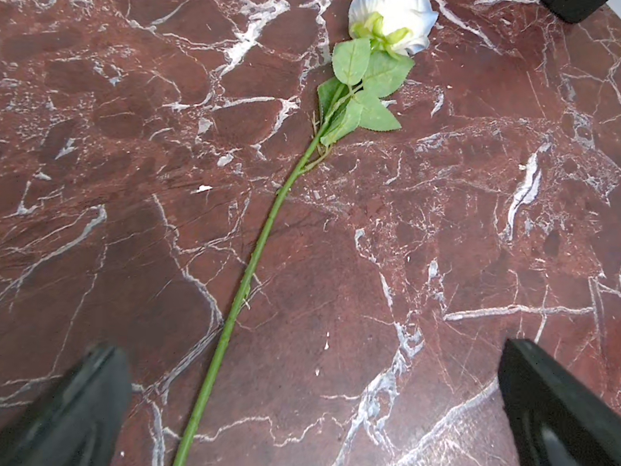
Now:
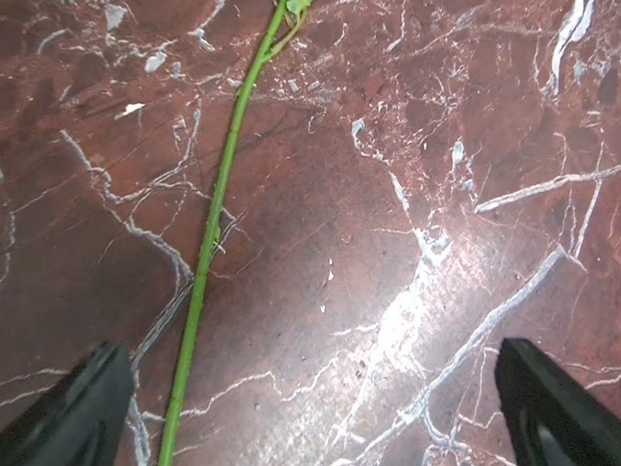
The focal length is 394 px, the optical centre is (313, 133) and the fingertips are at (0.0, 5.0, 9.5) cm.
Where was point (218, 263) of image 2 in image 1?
[243, 315]
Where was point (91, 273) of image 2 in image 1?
[150, 302]
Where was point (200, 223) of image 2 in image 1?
[235, 281]
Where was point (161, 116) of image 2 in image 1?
[221, 197]
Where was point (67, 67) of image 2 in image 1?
[166, 152]
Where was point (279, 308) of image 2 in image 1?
[283, 364]
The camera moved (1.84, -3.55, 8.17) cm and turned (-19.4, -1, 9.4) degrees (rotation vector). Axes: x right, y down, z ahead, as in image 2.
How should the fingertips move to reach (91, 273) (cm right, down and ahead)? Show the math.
In image 1: (150, 302)
Lens distortion: small
Without the rotation = (150, 302) rotated by (19.4, 1, -9.4) degrees = (188, 180)
Disparity in x = 188 - 91 = 97 px
Pixels from centre = 188 - 313 = -125 px
Depth = (focal length × move right - pixels from centre × move ahead) / disparity = (394 × 1.84 - (-125) × 8.17) / 97 = (724.96 - (-1021.25)) / 97 = 1746.21 / 97 = 18.0 cm
Right of the camera ≈ -10.2 cm
Down from the camera ≈ 6.0 cm
From the fingertips = (right, down, depth) - fingertips = (-10.2, 6.0, 18.0) - (0.0, 5.0, 9.5) = (-10.2, 1.0, 8.5) cm
Between the fingers? no
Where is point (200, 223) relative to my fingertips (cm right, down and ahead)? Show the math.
In image 1: (235, 281)
Lens distortion: small, but non-square pixels can throw off triangulation
Estimated depth ≈ 19.9 cm
Right of the camera ≈ -5.7 cm
Down from the camera ≈ 4.3 cm
From the fingertips = (right, down, depth) - fingertips = (-5.7, 4.3, 19.9) - (0.0, 5.0, 9.5) = (-5.7, -0.7, 10.4) cm
Between the fingers? no
